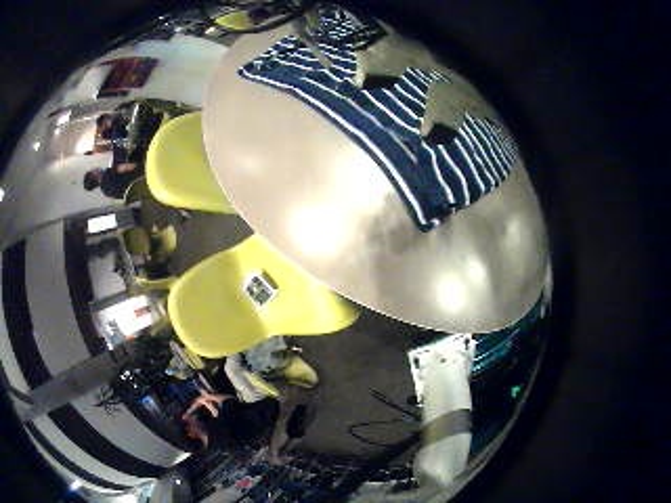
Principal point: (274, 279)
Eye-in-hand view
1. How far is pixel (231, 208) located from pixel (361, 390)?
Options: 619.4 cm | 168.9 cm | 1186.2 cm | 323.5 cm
168.9 cm
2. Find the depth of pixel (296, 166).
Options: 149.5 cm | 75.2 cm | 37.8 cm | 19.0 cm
19.0 cm
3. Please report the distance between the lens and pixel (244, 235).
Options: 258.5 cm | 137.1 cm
137.1 cm
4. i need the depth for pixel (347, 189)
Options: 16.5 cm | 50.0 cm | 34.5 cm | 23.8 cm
16.5 cm
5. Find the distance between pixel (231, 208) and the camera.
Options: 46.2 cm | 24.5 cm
46.2 cm
